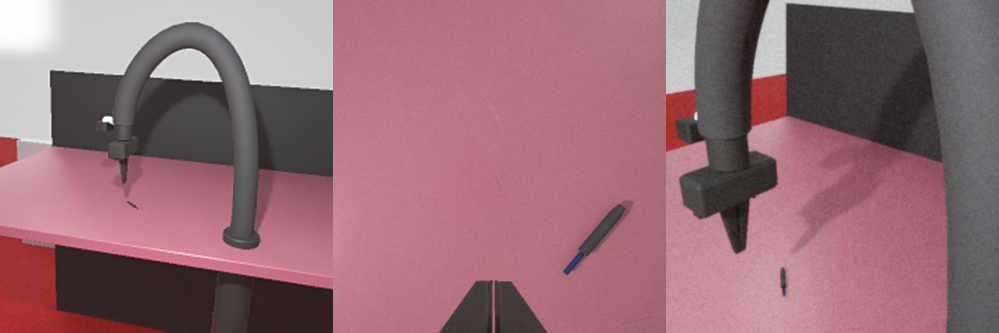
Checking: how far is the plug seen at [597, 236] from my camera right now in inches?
around 8.9 in
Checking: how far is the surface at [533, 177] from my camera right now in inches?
around 9.1 in
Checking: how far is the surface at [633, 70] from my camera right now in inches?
around 9.0 in
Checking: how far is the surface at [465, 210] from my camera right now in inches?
around 9.0 in
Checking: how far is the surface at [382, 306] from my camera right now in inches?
around 9.1 in
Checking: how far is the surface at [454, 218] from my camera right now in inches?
around 9.0 in
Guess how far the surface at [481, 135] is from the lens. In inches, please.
around 9.0 in
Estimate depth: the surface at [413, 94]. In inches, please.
around 8.8 in
